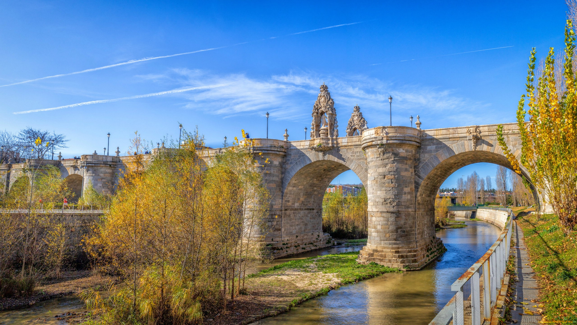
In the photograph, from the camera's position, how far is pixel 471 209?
2566 inches

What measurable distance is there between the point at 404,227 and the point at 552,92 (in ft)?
36.2

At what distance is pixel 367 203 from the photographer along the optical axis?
1516 inches

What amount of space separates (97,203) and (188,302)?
2120cm

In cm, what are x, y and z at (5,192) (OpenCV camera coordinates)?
(-2117, 225, 2542)

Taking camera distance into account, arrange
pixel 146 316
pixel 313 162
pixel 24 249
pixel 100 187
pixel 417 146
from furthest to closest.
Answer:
pixel 100 187, pixel 313 162, pixel 417 146, pixel 24 249, pixel 146 316

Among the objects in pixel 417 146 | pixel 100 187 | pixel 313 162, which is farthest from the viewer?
pixel 100 187

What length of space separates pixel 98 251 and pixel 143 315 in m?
13.6

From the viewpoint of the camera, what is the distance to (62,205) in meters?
26.3

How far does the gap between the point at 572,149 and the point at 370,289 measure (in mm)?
9283

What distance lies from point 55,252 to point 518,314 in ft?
67.7

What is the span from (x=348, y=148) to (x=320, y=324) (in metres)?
14.0

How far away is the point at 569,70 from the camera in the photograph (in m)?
10.4

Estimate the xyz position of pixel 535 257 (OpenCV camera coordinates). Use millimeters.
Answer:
(8820, 3405, 12141)

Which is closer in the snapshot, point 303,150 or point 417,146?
point 417,146

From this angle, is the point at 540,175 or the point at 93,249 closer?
the point at 540,175

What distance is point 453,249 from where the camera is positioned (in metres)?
26.5

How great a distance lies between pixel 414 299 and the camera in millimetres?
13883

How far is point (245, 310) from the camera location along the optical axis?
12.0m

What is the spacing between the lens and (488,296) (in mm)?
5961

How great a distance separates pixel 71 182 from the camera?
4122 cm

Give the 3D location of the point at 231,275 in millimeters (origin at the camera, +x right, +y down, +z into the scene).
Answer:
(-2303, 4584, 13797)

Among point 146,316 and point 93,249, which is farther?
point 93,249
